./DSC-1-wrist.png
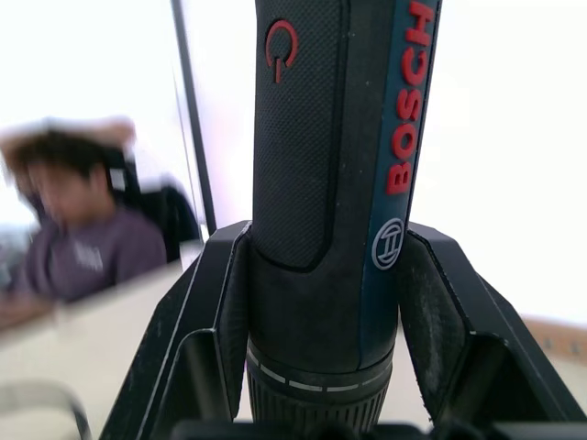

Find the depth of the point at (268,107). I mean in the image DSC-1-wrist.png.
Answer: 0.069 meters
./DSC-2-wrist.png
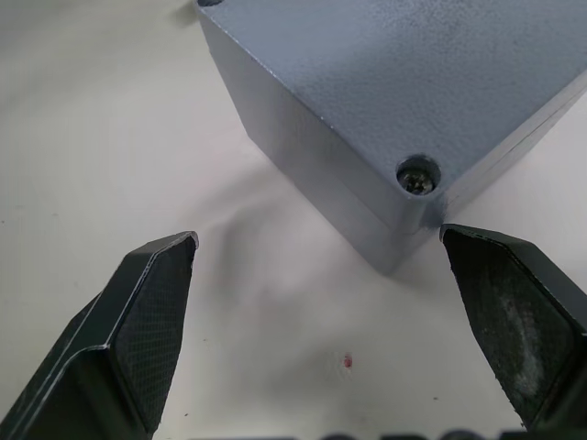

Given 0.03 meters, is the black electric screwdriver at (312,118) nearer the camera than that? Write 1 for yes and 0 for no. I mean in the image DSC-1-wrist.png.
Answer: 0
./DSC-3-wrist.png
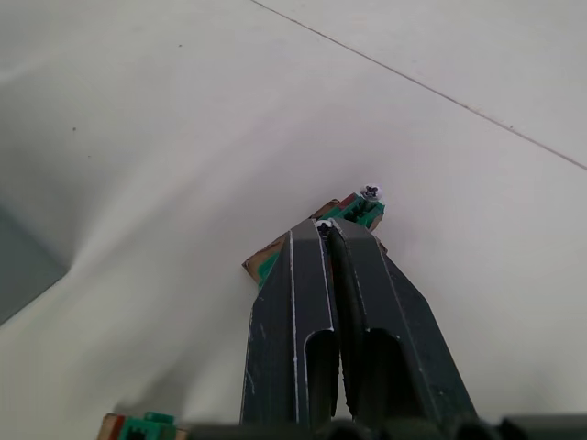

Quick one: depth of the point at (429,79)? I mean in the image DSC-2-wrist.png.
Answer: 0.074 meters
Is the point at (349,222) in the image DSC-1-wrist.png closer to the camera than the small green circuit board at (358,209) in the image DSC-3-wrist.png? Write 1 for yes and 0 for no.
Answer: 1
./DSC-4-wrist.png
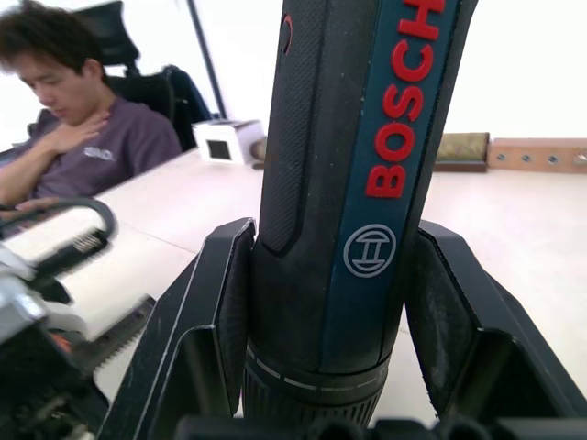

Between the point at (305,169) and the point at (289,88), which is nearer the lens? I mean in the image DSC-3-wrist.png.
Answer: the point at (305,169)
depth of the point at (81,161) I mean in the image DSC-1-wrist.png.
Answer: 0.879 meters
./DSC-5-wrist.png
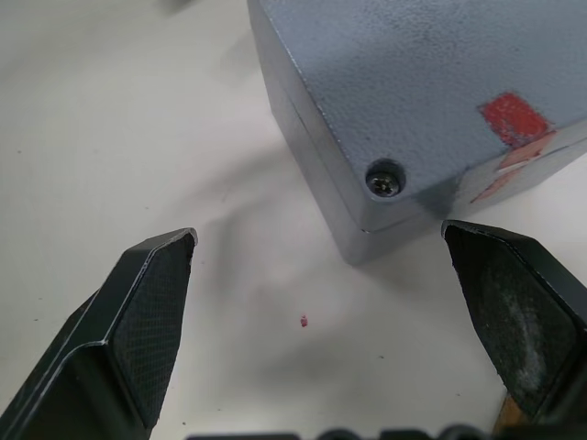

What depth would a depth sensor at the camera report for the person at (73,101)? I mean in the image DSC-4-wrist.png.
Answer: 0.889 meters
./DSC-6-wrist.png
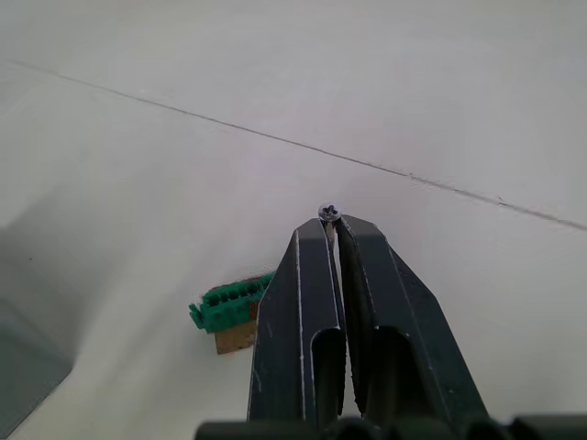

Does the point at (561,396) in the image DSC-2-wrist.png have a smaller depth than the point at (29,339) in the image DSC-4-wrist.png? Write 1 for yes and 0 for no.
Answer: 1
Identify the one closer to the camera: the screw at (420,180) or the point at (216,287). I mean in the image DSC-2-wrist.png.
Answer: the screw at (420,180)
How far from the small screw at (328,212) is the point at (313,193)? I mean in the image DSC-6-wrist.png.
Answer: 0.077 meters
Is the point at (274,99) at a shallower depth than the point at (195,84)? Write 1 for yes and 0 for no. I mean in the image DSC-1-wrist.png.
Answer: 1
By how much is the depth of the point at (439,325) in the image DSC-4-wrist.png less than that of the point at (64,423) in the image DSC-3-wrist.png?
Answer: 0.026 meters
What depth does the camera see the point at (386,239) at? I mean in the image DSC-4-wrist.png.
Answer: 0.070 meters
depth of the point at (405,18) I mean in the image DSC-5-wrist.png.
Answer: 0.084 meters
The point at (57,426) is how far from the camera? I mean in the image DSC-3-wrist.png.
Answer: 0.094 meters
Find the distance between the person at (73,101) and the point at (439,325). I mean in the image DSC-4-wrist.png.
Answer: 1.046 meters
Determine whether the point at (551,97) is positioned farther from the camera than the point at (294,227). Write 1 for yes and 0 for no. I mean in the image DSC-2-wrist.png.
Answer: 0
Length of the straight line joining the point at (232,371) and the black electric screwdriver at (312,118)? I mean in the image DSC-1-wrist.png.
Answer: 0.049 meters
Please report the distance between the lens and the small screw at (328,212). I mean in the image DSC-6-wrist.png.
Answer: 0.108 meters
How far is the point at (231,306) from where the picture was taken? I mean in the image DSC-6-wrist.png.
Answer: 0.126 meters
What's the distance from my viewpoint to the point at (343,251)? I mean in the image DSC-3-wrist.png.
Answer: 0.075 meters
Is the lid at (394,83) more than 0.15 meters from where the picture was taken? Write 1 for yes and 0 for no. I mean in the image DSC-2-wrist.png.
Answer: 0
